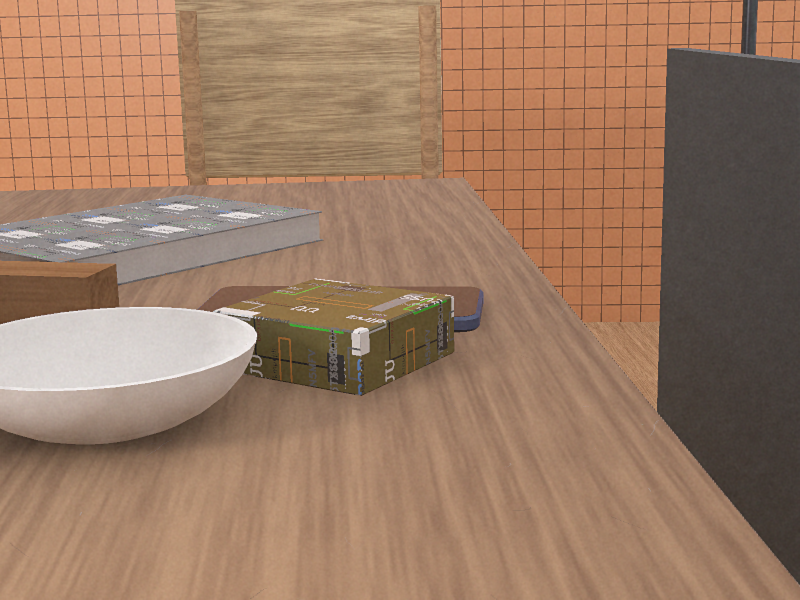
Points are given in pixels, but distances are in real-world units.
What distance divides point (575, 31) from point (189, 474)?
279.1 centimetres

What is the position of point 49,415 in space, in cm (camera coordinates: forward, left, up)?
(44.0, 12.5, -4.1)

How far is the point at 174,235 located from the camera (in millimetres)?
796

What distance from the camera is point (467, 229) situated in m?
0.92

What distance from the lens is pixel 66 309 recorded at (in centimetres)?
62.5

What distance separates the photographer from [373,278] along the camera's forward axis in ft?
2.48

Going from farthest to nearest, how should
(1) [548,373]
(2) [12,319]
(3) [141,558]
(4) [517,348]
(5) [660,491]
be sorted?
1. (2) [12,319]
2. (4) [517,348]
3. (1) [548,373]
4. (5) [660,491]
5. (3) [141,558]

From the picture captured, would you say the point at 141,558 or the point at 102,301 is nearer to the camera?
the point at 141,558

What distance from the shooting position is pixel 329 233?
912 millimetres

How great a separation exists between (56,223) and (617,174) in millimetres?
2457

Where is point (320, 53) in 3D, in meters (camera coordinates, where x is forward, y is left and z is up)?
(1.960, 0.126, 0.392)

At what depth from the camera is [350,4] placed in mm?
1940

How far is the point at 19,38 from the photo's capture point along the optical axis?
3.16 metres

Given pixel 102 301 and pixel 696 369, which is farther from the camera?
pixel 696 369

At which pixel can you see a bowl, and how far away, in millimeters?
(115, 361), 543 millimeters

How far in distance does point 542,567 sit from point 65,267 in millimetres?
368

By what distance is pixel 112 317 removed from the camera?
0.55 metres

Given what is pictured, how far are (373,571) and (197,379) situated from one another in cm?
12.4
